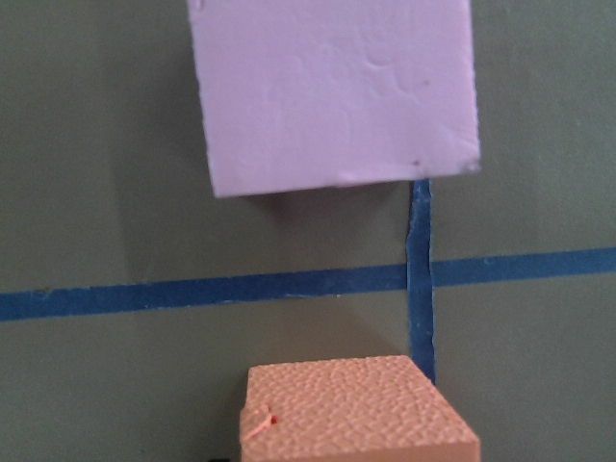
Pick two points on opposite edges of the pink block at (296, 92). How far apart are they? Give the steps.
Actual size ≈ 6.1 cm
Edges: (201, 98), (472, 81)
Size in the image = √((472 - 201)² + (98 - 81)²) = 272 px
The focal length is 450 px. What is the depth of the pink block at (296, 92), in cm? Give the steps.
Depth = focal length · actual size / size in the image = 450 · 6.1 / 272 = 10.1 cm
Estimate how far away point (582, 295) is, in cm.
17.4
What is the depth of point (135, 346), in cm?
16.0
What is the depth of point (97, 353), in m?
0.159
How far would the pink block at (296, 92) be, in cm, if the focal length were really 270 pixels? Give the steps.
Depth = focal length · actual size / size in the image = 270 · 6.1 / 272 = 6.1 cm
